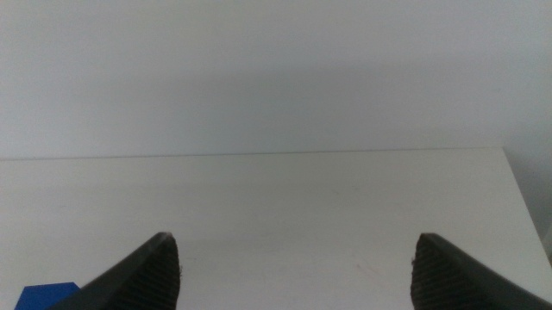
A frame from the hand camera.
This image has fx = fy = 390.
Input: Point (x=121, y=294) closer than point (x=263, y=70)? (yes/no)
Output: Yes
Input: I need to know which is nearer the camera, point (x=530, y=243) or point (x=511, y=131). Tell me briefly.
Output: Looks like point (x=530, y=243).
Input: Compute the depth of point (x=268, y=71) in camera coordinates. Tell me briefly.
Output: 57.7 cm, roughly.
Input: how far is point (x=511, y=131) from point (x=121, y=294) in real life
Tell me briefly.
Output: Around 65.6 cm.
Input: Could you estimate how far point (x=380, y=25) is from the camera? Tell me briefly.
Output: 51.0 cm or so.
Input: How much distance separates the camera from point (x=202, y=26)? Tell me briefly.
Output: 54.2 cm from the camera.
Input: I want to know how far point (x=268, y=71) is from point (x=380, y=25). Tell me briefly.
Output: Close to 16.7 cm.
